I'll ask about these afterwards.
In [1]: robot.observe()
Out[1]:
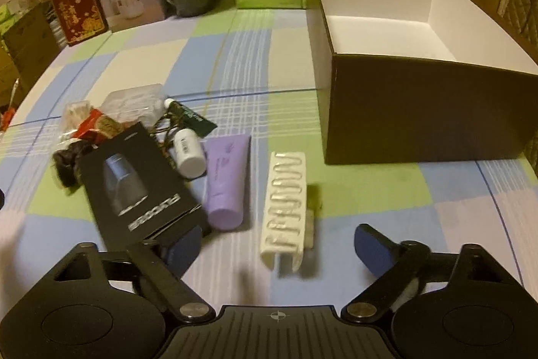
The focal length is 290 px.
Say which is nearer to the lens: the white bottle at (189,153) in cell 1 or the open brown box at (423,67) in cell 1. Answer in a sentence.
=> Looking at the white bottle at (189,153) in cell 1 and the open brown box at (423,67) in cell 1, what sits nearer the lens is the open brown box.
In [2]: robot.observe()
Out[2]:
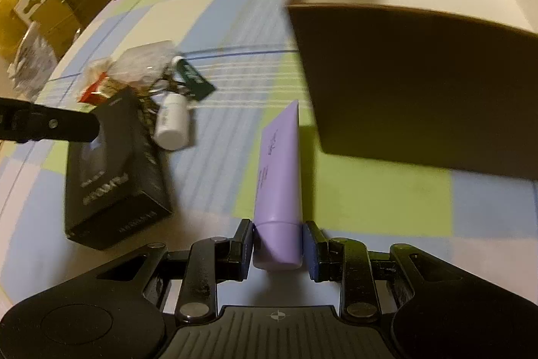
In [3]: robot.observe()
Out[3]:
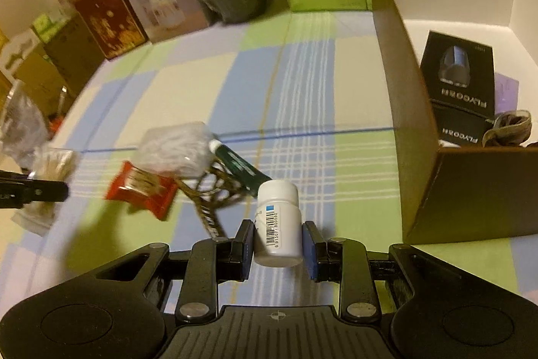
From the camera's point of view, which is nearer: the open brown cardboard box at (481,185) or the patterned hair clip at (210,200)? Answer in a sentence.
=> Between the open brown cardboard box at (481,185) and the patterned hair clip at (210,200), the lens is nearest to the open brown cardboard box.
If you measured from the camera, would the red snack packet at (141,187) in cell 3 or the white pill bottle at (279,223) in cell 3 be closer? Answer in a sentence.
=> Of the red snack packet at (141,187) in cell 3 and the white pill bottle at (279,223) in cell 3, the one in front from the camera's view is the white pill bottle.
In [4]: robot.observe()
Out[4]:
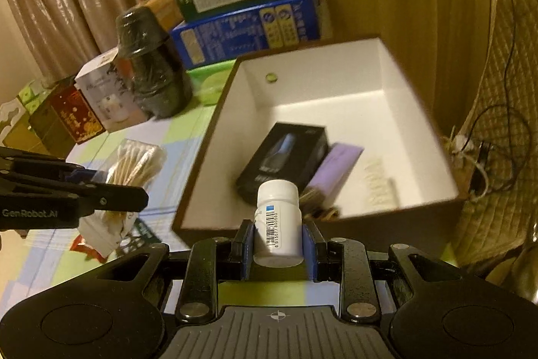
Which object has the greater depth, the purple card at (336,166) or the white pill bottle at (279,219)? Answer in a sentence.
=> Depth comparison of the purple card at (336,166) and the white pill bottle at (279,219): the farther is the purple card.
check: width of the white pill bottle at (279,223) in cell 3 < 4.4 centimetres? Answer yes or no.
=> yes
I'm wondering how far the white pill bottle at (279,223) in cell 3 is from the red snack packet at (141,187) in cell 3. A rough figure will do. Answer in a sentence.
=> Between the red snack packet at (141,187) in cell 3 and the white pill bottle at (279,223) in cell 3, the distance is 18 centimetres.
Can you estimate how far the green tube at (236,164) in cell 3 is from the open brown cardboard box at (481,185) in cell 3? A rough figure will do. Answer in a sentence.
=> The distance of the open brown cardboard box at (481,185) in cell 3 from the green tube at (236,164) in cell 3 is about 21 centimetres.
